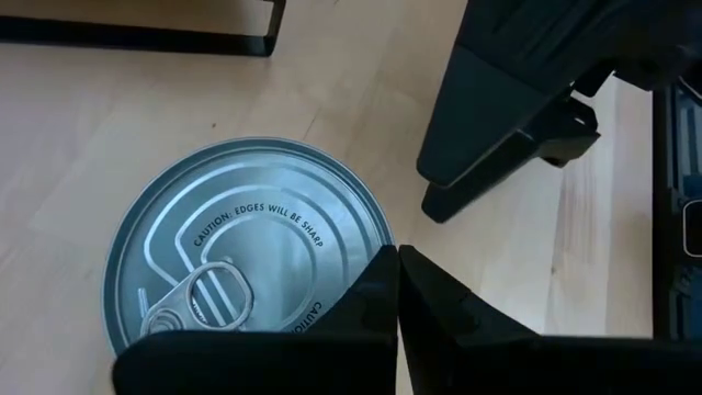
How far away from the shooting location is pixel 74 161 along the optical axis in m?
0.130

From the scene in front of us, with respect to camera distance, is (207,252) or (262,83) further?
(262,83)

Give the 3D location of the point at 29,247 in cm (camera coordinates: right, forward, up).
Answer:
(-11.0, 11.9, -1.5)

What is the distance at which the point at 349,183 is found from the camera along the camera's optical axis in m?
0.117

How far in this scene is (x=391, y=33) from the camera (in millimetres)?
205

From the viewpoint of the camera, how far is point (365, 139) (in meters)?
0.181

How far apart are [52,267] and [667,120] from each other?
414 millimetres

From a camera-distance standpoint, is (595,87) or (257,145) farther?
(595,87)

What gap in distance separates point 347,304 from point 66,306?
10.9 centimetres

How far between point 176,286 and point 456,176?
89 mm

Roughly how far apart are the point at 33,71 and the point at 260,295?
0.401 ft

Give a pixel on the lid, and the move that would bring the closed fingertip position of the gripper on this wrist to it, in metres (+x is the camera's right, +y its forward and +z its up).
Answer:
(248, 257), offset (-0.043, 0.001, 0.002)

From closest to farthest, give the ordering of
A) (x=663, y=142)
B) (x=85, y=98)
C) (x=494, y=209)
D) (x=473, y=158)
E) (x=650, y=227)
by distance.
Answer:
(x=473, y=158)
(x=85, y=98)
(x=494, y=209)
(x=650, y=227)
(x=663, y=142)

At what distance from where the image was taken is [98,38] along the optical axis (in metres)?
0.144

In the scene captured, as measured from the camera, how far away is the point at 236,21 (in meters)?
0.170

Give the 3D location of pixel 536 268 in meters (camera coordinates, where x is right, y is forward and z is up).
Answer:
(0.105, 0.202, -0.038)

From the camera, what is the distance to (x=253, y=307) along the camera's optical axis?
0.108m

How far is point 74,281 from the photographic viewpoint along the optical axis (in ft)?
0.397
